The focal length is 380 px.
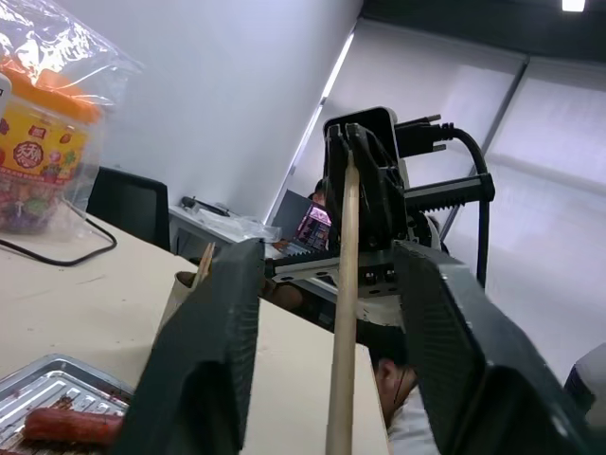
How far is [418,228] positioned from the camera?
214mm

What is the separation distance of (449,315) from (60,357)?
33.6 cm

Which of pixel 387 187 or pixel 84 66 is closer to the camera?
pixel 387 187

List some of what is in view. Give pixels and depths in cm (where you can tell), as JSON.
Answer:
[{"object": "grey metal cup", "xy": [182, 295]}, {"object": "skewer", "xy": [343, 312], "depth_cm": 9.7}]

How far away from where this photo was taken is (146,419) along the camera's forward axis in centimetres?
5.7

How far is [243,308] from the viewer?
0.070 m

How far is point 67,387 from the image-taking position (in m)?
0.283

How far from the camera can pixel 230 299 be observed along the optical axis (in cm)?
7.1

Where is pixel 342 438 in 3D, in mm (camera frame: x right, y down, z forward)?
(9, 44, 79)

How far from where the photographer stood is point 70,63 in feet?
1.786

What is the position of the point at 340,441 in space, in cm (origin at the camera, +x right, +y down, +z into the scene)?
(0.9, 4.5, 7.8)

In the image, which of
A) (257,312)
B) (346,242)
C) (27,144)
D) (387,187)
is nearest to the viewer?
(257,312)

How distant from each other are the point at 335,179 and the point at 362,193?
0.044 feet

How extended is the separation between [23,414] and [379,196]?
264 millimetres

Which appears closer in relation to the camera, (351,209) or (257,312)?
(257,312)

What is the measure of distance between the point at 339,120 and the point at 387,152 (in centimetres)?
3.2

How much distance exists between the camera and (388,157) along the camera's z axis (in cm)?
19.9

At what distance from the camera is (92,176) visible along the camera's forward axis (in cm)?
61.7
